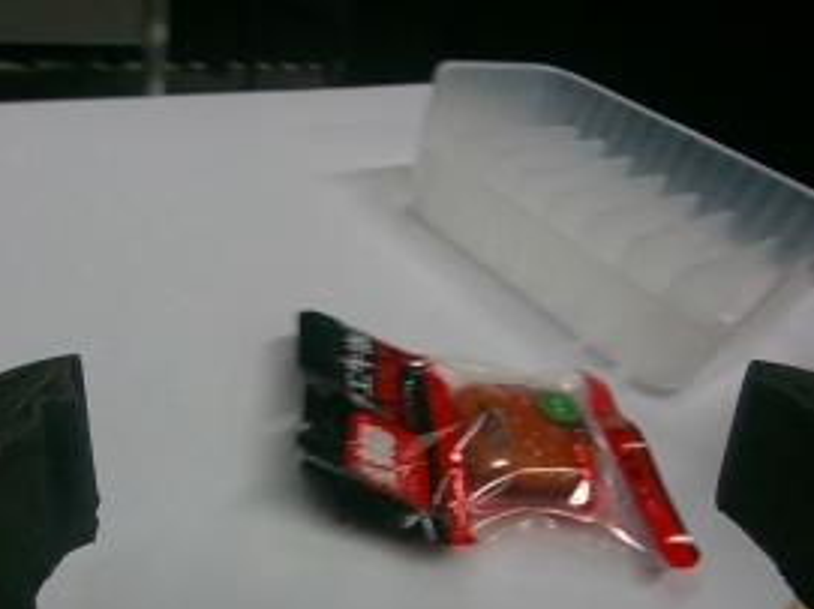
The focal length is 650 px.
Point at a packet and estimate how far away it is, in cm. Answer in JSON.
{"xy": [458, 448], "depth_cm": 25.2}
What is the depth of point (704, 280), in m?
0.302
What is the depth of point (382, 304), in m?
0.350
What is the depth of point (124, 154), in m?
0.414
